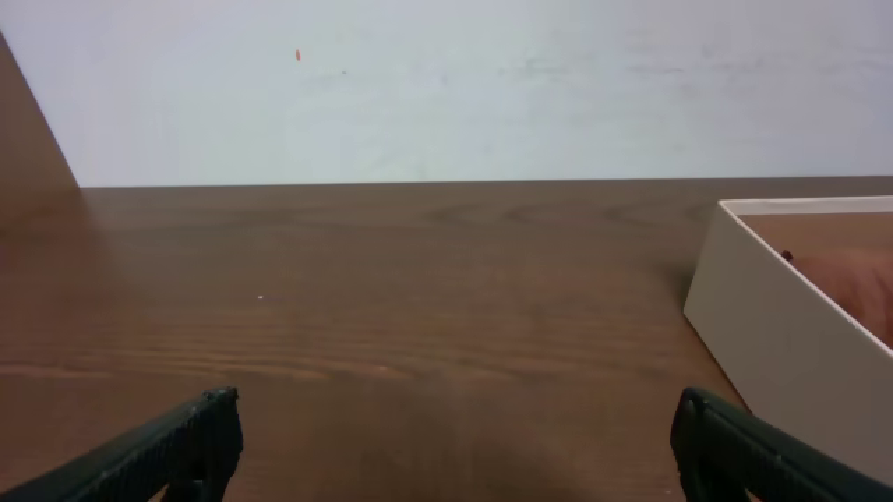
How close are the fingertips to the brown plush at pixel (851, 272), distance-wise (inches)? 11.7 inches
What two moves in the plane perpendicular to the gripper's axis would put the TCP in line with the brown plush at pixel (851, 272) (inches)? 9.5 inches to the right, 2.2 inches down
